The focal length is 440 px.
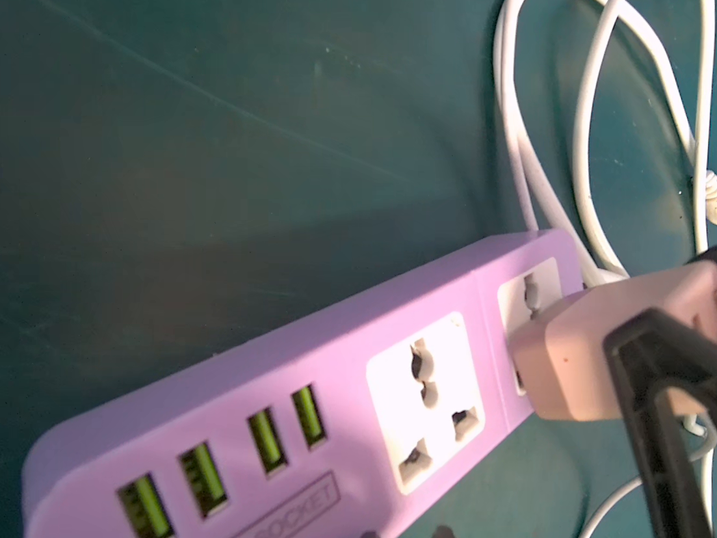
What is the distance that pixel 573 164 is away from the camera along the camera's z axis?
0.618 feet

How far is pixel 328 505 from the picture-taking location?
0.09 metres

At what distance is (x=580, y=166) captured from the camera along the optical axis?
7.34 inches

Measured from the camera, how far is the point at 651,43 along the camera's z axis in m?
0.23

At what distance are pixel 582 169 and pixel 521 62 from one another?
5.1cm

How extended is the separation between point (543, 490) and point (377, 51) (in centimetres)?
17.9

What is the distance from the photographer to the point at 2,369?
0.09 m

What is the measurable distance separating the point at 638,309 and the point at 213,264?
0.336ft

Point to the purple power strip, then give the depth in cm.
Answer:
(262, 406), 8.4 cm

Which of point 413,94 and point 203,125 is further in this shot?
point 413,94

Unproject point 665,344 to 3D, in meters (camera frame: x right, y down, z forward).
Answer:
(0.067, 0.015, 0.087)

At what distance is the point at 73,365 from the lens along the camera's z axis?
0.10 metres

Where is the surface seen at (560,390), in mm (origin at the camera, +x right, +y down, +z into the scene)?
(56, 32, 114)

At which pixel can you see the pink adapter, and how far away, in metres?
[586,360], 0.107 metres

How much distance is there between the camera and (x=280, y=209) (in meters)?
0.12

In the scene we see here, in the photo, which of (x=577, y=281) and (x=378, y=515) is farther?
(x=577, y=281)

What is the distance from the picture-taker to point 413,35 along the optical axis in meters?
0.15

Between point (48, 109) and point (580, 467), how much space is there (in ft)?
0.77

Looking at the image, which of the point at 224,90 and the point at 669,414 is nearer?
the point at 669,414
